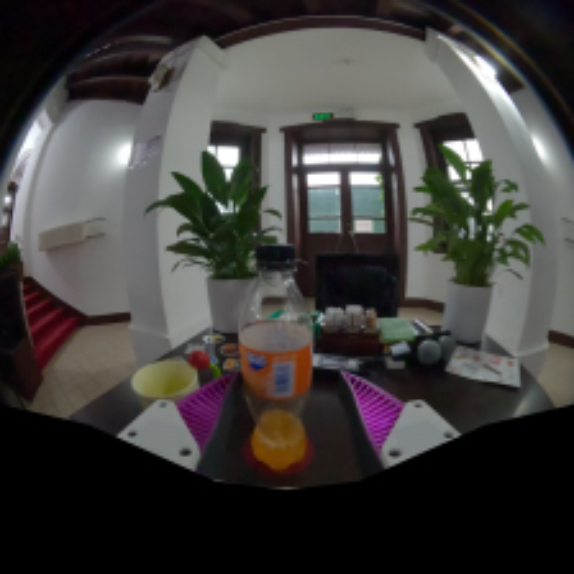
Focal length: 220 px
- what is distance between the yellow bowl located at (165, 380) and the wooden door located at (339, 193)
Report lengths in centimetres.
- 360.9 cm
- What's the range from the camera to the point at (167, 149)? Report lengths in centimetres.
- 101.2 cm
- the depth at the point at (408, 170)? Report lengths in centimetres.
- 261.0 cm
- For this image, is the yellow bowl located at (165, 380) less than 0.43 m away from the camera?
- yes
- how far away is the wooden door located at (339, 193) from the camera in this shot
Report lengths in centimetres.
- 333.1 cm
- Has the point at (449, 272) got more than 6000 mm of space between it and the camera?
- no
